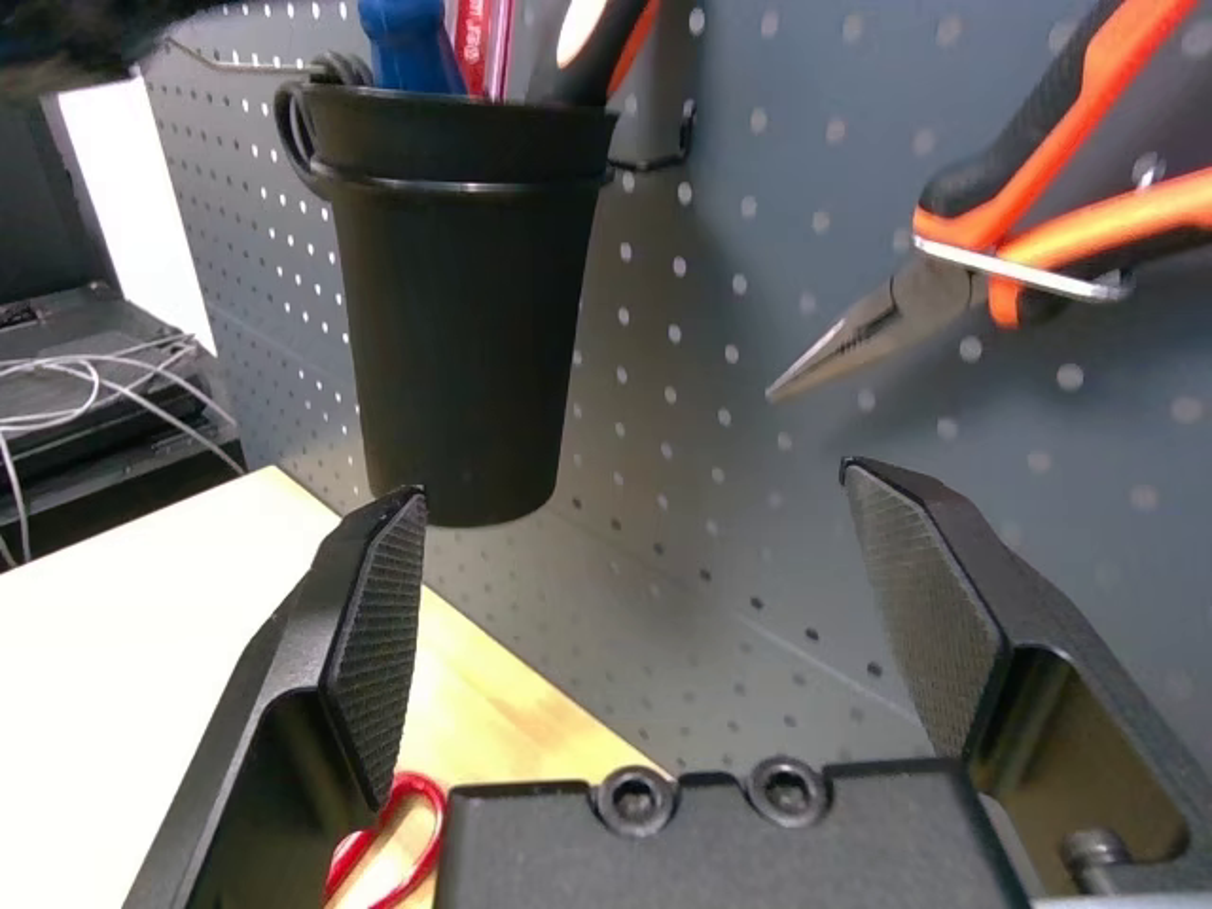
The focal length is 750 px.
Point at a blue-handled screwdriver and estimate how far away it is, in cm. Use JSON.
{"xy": [413, 38], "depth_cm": 19.4}
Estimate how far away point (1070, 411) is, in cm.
18.8
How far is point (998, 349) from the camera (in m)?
0.196
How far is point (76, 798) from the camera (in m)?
0.345
